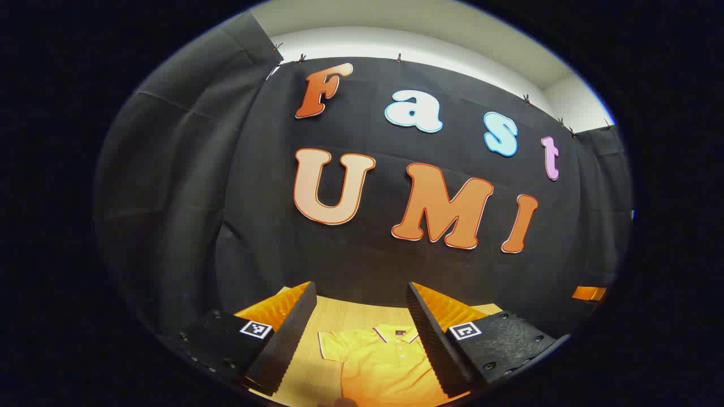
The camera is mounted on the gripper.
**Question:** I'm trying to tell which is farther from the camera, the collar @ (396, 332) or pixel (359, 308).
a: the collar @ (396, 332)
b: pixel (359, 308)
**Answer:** b

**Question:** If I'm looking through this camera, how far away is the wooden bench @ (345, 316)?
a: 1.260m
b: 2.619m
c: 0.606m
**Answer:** c

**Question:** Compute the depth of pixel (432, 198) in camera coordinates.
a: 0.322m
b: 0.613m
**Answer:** b

